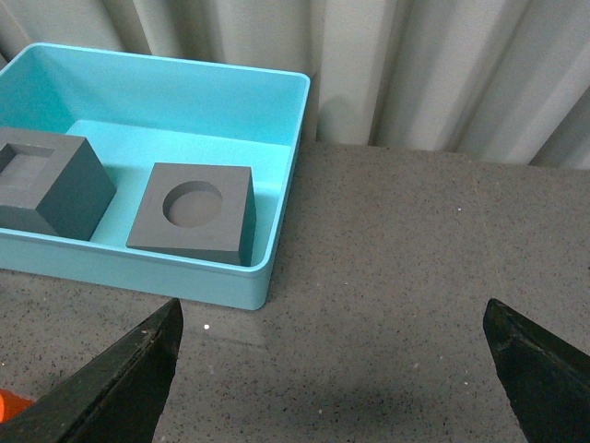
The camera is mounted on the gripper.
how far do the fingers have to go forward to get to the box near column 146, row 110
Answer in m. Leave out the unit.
0.387
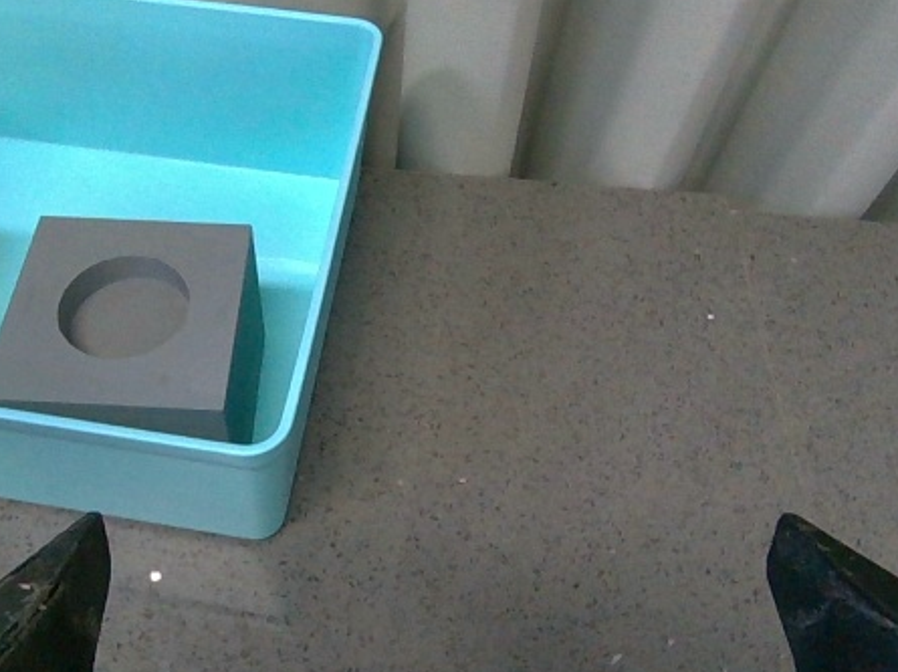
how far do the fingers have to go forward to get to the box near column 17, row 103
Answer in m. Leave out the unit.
0.387
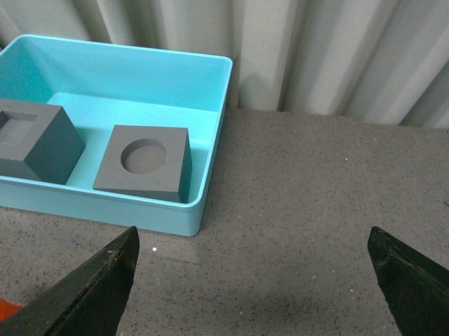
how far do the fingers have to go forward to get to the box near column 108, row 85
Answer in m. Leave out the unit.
0.387
